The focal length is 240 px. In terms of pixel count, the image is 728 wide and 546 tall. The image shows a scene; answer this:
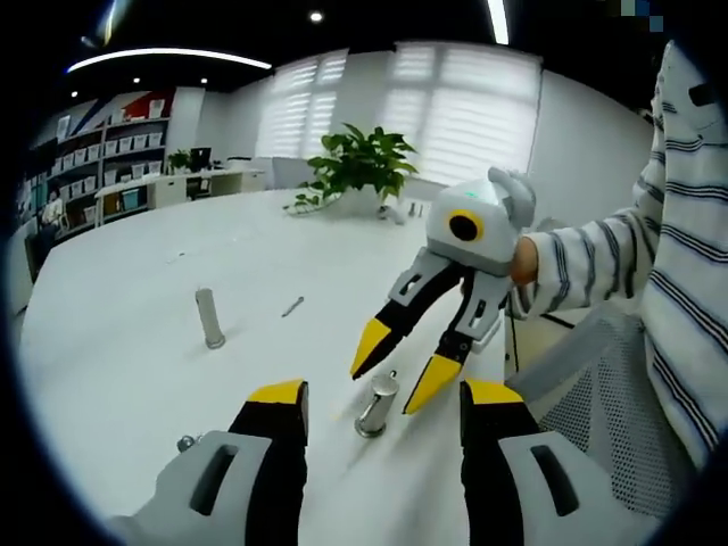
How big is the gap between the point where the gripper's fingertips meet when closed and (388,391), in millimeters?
36

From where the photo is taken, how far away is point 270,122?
306.9 cm

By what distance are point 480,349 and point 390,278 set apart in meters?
0.307

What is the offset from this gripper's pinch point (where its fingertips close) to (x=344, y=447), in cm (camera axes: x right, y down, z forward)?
(-3.2, 7.7, 4.3)

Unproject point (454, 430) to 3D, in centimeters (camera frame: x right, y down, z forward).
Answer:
(7.0, 14.2, 18.7)

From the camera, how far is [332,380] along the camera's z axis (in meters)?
0.221

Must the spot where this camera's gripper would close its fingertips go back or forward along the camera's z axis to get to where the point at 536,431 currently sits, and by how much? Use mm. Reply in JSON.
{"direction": "back", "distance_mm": 59}

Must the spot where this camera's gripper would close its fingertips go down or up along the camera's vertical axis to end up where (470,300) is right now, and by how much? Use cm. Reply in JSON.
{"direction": "up", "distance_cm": 4.2}

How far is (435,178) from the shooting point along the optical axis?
227.7 centimetres

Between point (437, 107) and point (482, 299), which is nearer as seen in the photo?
point (482, 299)

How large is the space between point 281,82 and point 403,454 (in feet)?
15.056

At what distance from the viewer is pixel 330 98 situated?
249.8cm

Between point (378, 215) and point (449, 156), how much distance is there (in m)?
1.715

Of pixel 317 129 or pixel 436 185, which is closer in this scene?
pixel 436 185

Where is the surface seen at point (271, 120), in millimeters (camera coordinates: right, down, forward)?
(-1785, -2622, 3045)

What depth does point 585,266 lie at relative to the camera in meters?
0.199

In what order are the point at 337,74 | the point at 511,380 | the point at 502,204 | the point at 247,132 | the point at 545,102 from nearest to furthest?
the point at 502,204 → the point at 511,380 → the point at 545,102 → the point at 337,74 → the point at 247,132

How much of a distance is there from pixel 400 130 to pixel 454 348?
2.689m

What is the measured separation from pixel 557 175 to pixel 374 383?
8.109 feet

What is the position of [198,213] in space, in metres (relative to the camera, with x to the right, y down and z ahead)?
(-0.613, -0.223, 0.625)

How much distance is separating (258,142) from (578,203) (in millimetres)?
4594

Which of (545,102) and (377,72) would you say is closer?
(545,102)

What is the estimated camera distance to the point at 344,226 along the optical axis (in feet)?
2.395

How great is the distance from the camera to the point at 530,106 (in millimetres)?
1560

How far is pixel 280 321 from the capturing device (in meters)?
0.282

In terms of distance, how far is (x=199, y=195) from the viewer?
2748mm

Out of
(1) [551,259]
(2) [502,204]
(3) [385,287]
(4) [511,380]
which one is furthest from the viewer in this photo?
(3) [385,287]
